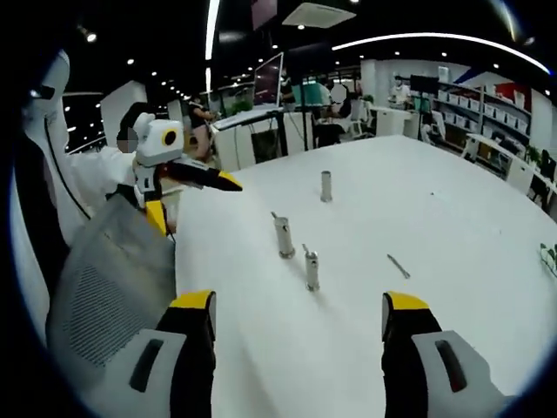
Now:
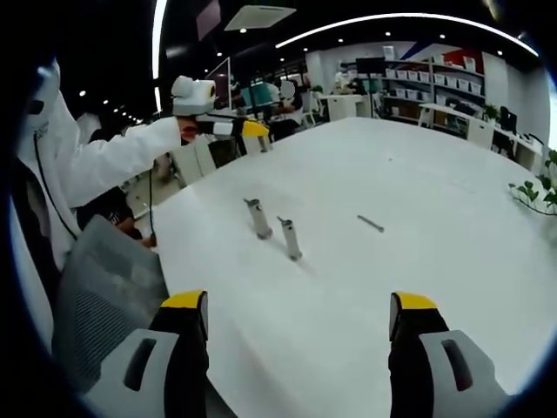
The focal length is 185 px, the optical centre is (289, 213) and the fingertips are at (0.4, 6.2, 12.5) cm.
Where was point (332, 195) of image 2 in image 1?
[365, 225]
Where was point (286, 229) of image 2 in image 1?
[310, 262]
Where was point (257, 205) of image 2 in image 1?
[284, 224]
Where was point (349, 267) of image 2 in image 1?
[364, 313]
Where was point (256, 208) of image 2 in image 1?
[282, 228]
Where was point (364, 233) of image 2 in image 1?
[388, 277]
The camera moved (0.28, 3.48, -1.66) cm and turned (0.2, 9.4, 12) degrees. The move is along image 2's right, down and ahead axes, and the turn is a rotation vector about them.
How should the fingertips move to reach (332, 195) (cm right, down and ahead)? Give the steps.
Same point in image 1: (365, 225)
Lens distortion: small
With the camera's turn undone = (365, 225) rotated by (-0.2, -9.4, -12) degrees = (333, 213)
Disparity in y = 213 - 195 = 18 px
Pixels from centre = 213 - 213 = 0 px
Depth = (focal length × move down - pixels from centre × move ahead) / disparity = (185 × 3.48 - 0 × (-1.66)) / 18 = (643.8 - 0) / 18 = 643.8 / 18 = 35.8 cm
Right of the camera ≈ 8.5 cm
Down from the camera ≈ -3.5 cm
Offset = (right, down, depth) - fingertips = (8.5, -3.5, 35.8) - (0.4, 6.2, 12.5) = (8.1, -9.7, 23.3) cm
If I closed now, would that point be between the fingertips? no
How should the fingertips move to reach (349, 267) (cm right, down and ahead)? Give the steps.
Same point in image 1: (364, 313)
Lens distortion: too large to triangulate
Estimated depth ≈ 22.2 cm
Right of the camera ≈ 7.6 cm
Down from the camera ≈ 7.0 cm
Offset = (right, down, depth) - fingertips = (7.6, 7.0, 22.2) - (0.4, 6.2, 12.5) = (7.2, 0.8, 9.7) cm
If I closed now, would that point be between the fingertips? no
